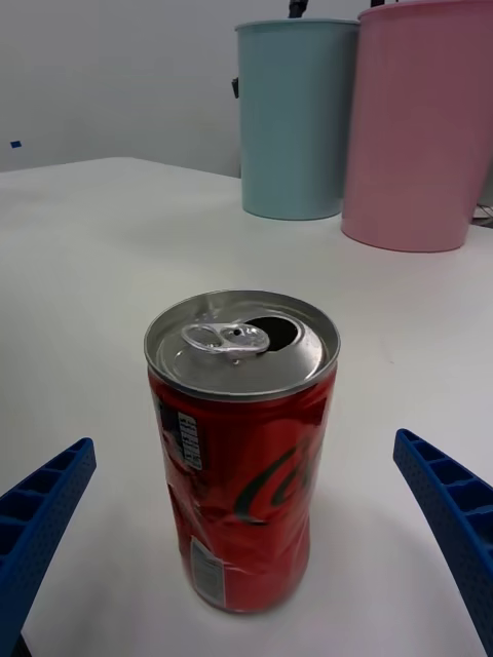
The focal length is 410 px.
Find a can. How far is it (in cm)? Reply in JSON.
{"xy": [241, 404], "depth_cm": 9.0}
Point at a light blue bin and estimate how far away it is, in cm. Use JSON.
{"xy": [295, 94], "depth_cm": 46.9}
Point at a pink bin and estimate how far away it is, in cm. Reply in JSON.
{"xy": [421, 140], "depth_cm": 38.6}
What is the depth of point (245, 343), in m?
0.109
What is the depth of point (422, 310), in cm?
33.3
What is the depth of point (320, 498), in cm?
18.3
